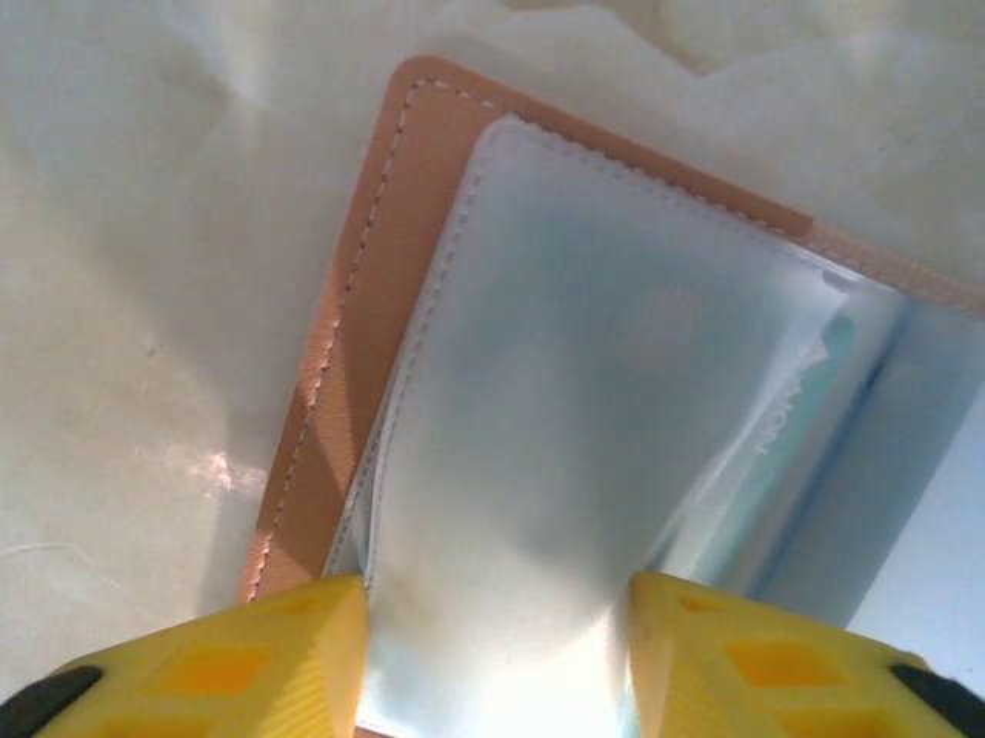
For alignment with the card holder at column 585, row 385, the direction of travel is right.
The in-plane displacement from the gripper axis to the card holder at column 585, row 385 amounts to 1.2 cm to the right and 3.5 cm up.
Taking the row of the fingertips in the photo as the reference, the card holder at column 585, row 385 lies above it.
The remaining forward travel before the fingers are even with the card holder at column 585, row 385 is 0.5 cm.
